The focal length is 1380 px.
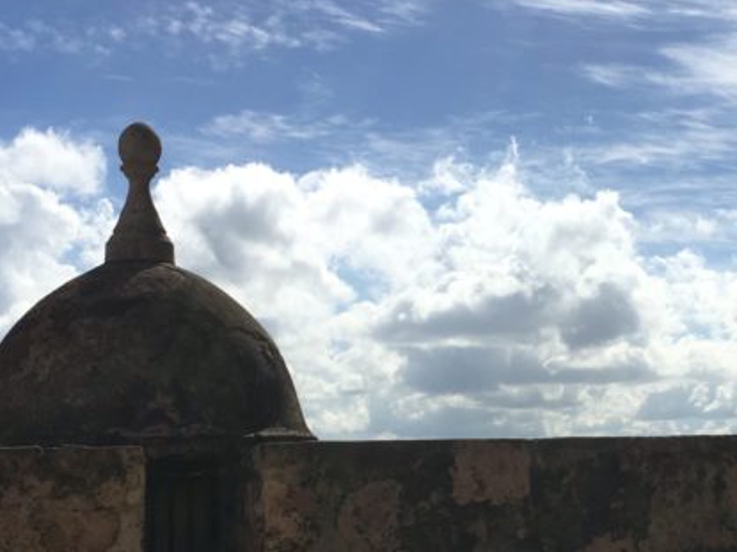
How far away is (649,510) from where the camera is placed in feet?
26.6

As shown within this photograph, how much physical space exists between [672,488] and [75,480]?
11.3 ft

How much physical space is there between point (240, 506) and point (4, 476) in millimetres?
1744

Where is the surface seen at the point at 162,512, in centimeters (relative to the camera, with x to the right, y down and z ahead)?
(-131, 153, 906)

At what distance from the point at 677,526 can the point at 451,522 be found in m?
1.40

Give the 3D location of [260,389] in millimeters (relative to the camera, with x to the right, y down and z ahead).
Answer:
(-710, 765, 9356)

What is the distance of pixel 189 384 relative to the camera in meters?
9.03

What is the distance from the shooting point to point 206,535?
901 centimetres

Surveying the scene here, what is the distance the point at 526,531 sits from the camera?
7970mm

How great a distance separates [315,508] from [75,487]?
1286 mm

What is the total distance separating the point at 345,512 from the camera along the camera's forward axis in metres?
7.77

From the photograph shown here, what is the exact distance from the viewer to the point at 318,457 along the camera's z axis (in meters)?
7.79

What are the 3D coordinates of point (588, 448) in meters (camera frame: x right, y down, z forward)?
(1.31, 1.03, 8.11)

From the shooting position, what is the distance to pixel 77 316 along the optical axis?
9396mm

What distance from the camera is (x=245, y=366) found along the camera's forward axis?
30.8 feet

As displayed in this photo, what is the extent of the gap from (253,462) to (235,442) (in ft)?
2.53

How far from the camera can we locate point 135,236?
10119 millimetres
